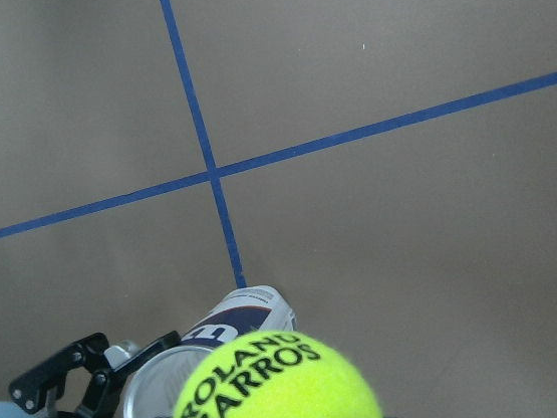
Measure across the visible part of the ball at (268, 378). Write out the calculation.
Actual size ≈ 5.7 cm
Opposite edges: (188, 378), (363, 378)
Size in pixels = 363 - 188 = 175 px
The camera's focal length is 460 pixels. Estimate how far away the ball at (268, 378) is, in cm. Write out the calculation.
Distance from the camera = focal length × actual size / size in pixels = 460 × 5.7 / 175 = 15.0 cm
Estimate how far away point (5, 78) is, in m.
0.52
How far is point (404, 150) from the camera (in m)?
0.42
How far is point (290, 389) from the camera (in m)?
0.14
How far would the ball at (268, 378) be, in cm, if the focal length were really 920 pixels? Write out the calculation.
Distance from the camera = focal length × actual size / size in pixels = 920 × 5.7 / 175 = 30.0 cm
